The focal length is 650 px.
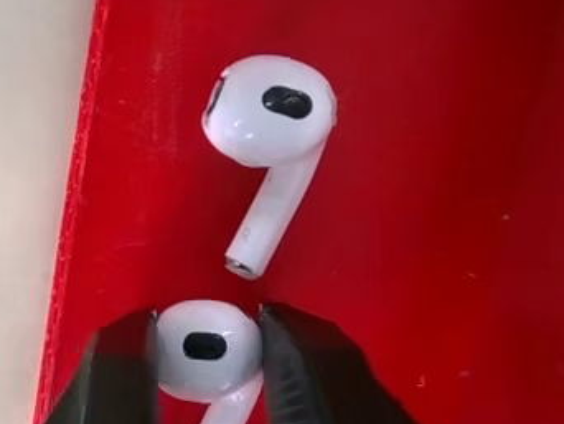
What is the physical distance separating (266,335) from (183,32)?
5.0 centimetres

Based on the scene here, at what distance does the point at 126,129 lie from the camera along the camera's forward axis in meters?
0.105

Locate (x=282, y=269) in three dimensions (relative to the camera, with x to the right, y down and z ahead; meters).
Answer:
(0.000, 0.010, 0.112)

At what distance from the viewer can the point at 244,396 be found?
104 mm

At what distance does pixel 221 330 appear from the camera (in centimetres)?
9.3

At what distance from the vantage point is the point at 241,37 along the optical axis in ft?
0.353

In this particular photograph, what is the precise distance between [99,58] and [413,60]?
2.04 inches

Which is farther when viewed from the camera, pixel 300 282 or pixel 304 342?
pixel 300 282

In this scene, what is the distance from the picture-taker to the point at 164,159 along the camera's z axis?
0.106m

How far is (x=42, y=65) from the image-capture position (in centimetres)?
10.3

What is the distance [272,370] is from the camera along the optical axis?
0.301 ft

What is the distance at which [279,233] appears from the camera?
4.20 inches

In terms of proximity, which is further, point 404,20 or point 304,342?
point 404,20

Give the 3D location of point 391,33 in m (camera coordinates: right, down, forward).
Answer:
(0.018, -0.029, 0.114)

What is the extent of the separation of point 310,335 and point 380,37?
0.054 meters

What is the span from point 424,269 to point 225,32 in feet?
0.174

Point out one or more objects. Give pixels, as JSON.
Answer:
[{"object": "red tray", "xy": [434, 210]}]
